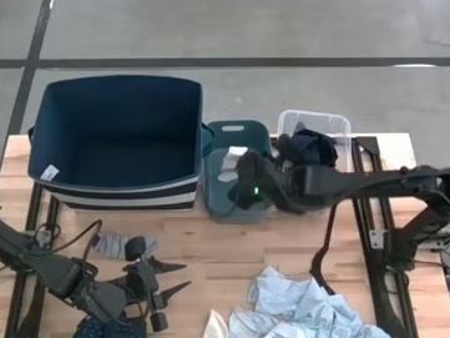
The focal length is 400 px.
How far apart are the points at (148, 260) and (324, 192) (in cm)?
35.6
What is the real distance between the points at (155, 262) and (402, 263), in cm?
56.9
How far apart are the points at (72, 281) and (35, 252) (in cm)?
8.3
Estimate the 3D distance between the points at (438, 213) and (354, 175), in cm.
15.2
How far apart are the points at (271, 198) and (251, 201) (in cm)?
13.1
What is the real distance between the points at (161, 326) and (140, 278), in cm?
10.1
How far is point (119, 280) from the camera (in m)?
0.73
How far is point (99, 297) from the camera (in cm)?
64.6
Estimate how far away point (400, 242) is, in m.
0.88
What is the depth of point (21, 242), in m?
0.69
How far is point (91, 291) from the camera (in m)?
0.65
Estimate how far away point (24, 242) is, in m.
0.69
